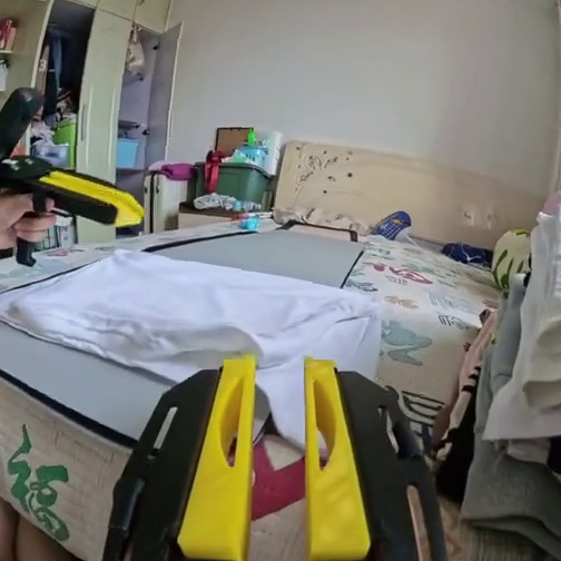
Operator: Which of these is closer to the viewer: the surface at <473, 209> or the surface at <133, 116>?
Robot: the surface at <473, 209>
Operator: Which one is more in the foreground, the surface at <119, 267> or the surface at <46, 144>?
Robot: the surface at <119, 267>
Operator: I need the depth offset of the surface at <423, 134> relative to the surface at <304, 244>, please. (in centimeters) Roughly is fine. Write numbers in words.
Robot: one hundred five centimetres
Operator: What is the distance between the surface at <304, 244> and the surface at <473, 209>, measured point to point? (in centimeters) Roughly is fine. Write numbers in words.
Robot: one hundred seventy-seven centimetres
Operator: Tell me if the surface at <264, 168> is beyond 140 centimetres from the camera. True or false?
Robot: true
